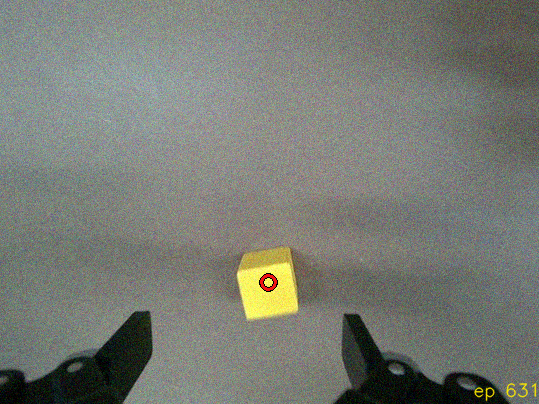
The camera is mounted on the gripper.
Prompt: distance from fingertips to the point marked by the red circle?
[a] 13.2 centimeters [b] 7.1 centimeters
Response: [a]

